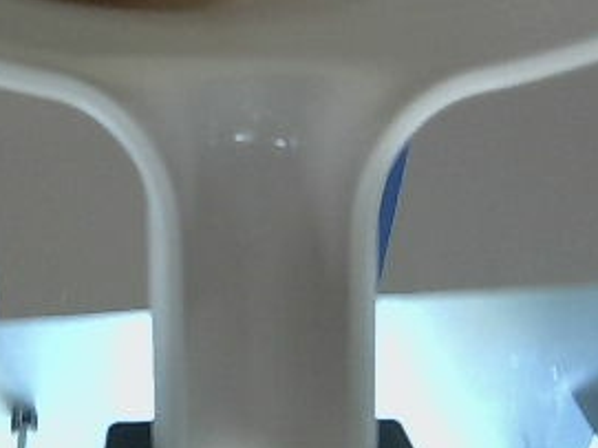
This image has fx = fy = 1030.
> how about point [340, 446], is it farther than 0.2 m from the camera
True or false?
false
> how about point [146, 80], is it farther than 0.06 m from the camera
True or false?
true
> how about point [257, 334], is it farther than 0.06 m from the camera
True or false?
true
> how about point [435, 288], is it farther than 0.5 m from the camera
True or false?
true
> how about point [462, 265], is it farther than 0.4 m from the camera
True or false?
true
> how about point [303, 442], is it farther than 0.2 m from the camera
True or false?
false
